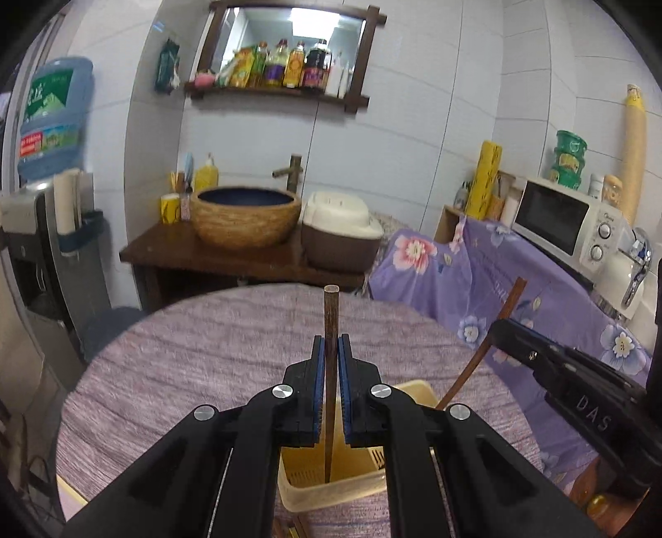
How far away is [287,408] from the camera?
0.07 metres

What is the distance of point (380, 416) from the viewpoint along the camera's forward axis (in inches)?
2.74

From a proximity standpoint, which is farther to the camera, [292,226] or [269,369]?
[292,226]

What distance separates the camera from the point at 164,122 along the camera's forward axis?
67.3 centimetres

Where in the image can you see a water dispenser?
[46,166]

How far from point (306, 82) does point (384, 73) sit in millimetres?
372

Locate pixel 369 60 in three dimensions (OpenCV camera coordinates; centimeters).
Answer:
(16.1, -92.5, 77.9)

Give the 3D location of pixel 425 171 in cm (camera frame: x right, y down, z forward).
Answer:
(44.0, -49.3, 105.6)

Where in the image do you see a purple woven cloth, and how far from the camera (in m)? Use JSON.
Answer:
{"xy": [186, 364], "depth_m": 0.338}

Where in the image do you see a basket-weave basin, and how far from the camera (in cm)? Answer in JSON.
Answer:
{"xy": [246, 217], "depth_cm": 64.8}

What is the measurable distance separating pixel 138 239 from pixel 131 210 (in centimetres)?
10.6

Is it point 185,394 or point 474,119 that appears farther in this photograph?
point 474,119

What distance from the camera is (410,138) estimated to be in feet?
3.19

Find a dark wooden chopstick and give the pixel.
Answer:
[331, 315]

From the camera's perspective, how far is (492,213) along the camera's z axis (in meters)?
0.92

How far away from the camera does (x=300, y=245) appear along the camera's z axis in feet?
2.75

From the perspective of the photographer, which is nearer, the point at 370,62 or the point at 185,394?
the point at 185,394

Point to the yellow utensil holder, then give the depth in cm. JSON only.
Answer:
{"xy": [331, 493], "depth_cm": 13.7}

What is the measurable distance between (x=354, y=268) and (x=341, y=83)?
72.7cm

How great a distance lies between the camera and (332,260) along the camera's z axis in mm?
687

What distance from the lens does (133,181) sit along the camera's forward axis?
60.6 cm

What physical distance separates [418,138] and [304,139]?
0.51 metres
